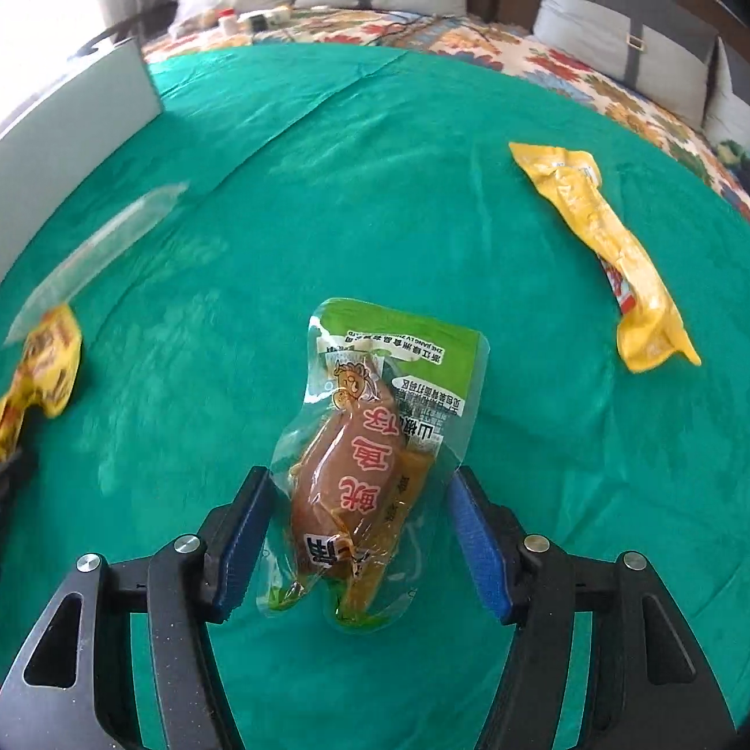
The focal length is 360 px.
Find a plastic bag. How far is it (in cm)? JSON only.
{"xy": [373, 446], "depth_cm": 9.6}
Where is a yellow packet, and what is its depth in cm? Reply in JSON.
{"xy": [652, 332], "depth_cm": 11.8}
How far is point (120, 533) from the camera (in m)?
0.113
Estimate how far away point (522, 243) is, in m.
0.156
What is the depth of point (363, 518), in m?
0.087
